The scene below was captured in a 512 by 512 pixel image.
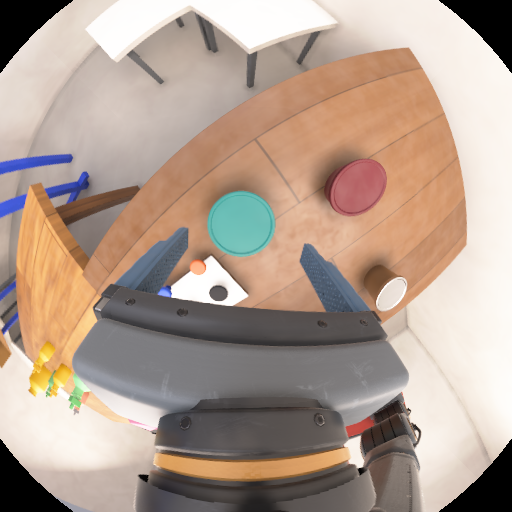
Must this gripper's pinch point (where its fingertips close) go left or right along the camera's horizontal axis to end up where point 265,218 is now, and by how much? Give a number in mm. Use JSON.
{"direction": "right", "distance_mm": 25}

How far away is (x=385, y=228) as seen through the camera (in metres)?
0.360

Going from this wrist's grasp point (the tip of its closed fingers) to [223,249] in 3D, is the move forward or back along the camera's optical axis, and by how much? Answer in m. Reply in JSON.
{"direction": "forward", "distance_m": 0.090}

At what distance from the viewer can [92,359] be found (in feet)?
0.120

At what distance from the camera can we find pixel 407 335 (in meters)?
1.613

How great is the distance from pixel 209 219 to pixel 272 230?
9.7 cm

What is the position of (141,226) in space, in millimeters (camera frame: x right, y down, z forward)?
(-231, -59, 331)

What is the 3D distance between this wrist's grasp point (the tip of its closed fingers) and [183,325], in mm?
151

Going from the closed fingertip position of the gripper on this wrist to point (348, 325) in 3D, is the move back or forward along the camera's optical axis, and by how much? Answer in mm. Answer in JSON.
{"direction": "back", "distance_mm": 132}

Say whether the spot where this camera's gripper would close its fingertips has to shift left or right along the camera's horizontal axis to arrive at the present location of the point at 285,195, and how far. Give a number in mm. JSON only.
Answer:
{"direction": "right", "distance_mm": 64}

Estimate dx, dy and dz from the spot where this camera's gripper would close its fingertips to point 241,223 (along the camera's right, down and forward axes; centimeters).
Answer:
(-1.1, -3.7, 7.5)

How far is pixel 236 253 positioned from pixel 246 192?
3.84 inches

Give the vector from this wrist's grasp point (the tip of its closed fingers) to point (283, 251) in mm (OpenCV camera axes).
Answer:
(65, 3, 163)

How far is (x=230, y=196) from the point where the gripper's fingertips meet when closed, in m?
0.096

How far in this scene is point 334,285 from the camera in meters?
0.133

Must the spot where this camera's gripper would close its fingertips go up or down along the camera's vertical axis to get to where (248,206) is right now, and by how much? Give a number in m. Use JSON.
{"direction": "up", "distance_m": 0.061}

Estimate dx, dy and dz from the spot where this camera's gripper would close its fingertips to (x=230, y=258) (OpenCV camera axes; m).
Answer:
(-0.039, 0.017, 0.164)

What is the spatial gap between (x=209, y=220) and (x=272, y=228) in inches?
3.80

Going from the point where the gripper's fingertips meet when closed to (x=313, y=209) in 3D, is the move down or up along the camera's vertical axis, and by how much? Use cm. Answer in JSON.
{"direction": "up", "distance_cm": 7.5}

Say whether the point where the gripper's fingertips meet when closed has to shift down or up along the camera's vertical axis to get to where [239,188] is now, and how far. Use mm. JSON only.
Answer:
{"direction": "up", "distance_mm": 106}
